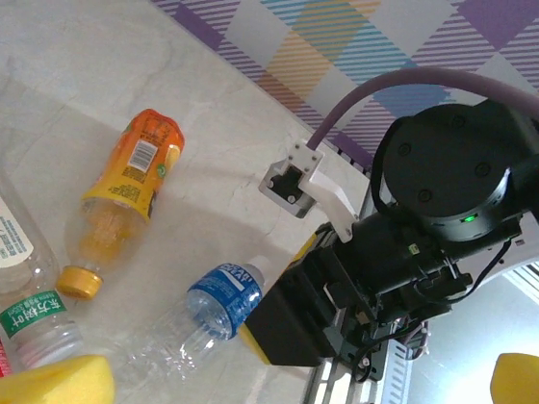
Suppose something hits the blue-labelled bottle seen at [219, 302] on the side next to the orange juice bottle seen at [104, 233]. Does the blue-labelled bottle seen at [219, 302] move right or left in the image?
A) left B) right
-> B
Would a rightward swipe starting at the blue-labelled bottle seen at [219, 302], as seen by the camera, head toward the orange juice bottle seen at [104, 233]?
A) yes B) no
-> B
